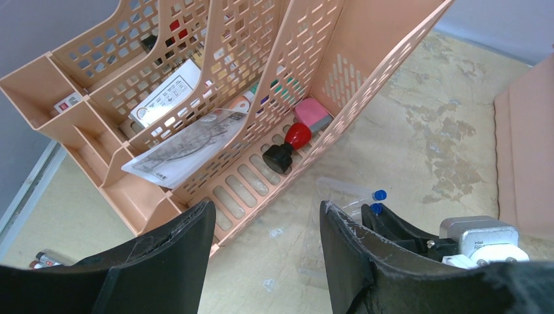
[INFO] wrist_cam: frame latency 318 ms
Of the two, the spot at (206, 264) and the spot at (98, 53), which one is farther back? Answer in a sentence.
=> In this photo, of the spot at (206, 264) and the spot at (98, 53), the more distant one is the spot at (98, 53).
Give the depth of the red-handled stamp @ (287, 147) relative to the camera. Give it in centimetres. Answer in a sentence.
=> The distance between the lens and the red-handled stamp @ (287, 147) is 40.8 cm.
Answer this for the image: the spot at (254, 277) closer to the camera than the spot at (377, 152)? Reply YES or NO.
=> YES
The spot at (254, 277) from the red-handled stamp @ (287, 147), distance (centimetres)? Answer in a sentence.
=> The straight-line distance between the spot at (254, 277) and the red-handled stamp @ (287, 147) is 18.6 cm.
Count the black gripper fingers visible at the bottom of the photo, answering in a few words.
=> Two black fingers.
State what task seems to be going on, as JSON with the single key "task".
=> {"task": "putting small items into or taking them out of a compartmented organizer"}
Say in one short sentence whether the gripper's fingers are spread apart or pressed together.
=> The gripper's fingers are spread apart.
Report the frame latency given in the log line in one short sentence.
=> The frame latency is 318 ms.
